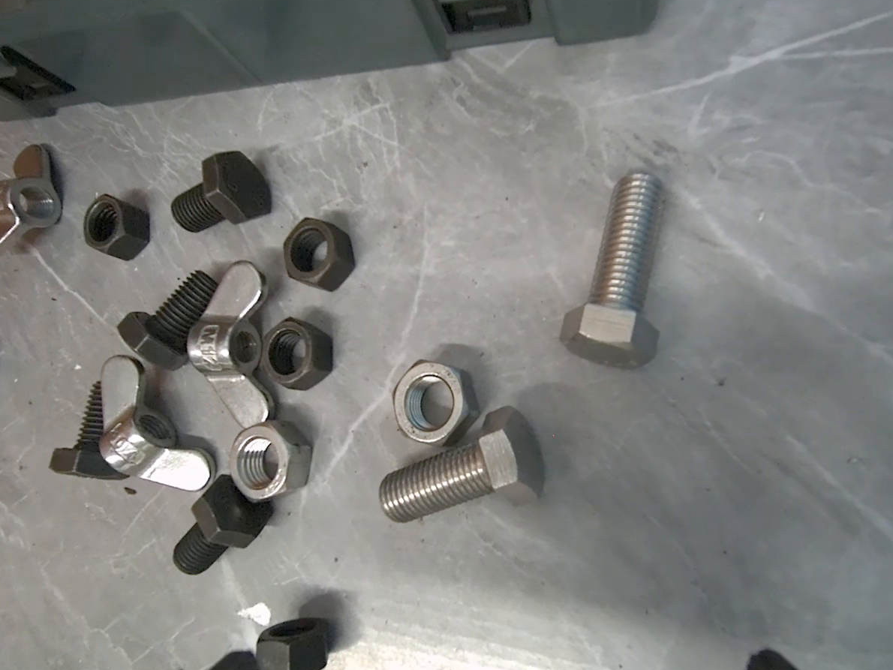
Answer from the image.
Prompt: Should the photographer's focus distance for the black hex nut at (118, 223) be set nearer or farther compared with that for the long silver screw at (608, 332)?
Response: farther

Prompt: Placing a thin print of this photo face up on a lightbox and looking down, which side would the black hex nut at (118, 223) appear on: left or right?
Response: left

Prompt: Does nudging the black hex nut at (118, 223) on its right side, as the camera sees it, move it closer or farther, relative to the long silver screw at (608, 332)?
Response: farther

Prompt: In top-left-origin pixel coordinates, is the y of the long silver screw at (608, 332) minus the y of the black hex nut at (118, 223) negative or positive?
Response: positive

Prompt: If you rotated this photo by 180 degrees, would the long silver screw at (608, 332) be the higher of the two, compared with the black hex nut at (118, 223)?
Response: yes

